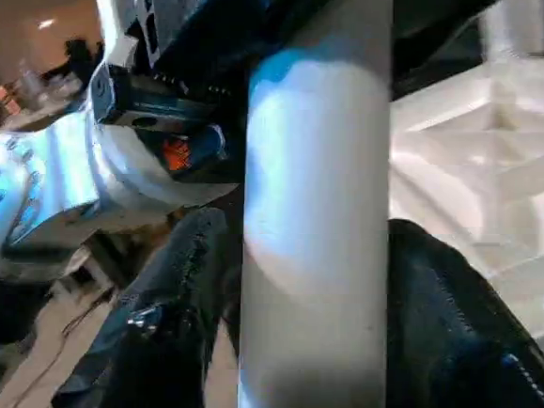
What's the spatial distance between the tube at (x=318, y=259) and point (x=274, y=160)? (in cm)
About 2.5 centimeters, straight-line.
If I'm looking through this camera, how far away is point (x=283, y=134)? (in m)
About 0.087 meters.
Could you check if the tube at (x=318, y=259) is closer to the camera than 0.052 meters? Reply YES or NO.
NO
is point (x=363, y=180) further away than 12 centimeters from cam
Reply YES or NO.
NO
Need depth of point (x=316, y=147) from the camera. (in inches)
About 3.3 inches from the camera.
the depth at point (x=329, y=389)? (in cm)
8.0 centimeters.
